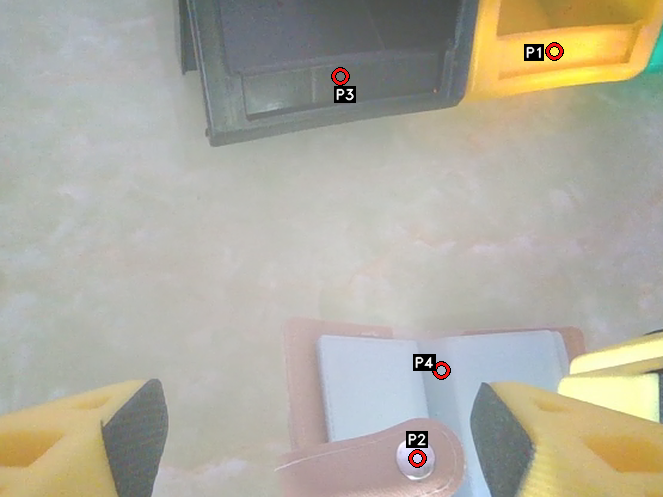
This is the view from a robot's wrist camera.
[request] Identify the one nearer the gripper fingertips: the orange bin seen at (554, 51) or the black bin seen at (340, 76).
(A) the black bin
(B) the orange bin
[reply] (A)
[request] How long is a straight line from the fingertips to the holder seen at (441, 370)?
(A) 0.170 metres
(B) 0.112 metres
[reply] (B)
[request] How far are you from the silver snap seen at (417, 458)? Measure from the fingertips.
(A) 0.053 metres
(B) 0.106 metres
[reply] (A)
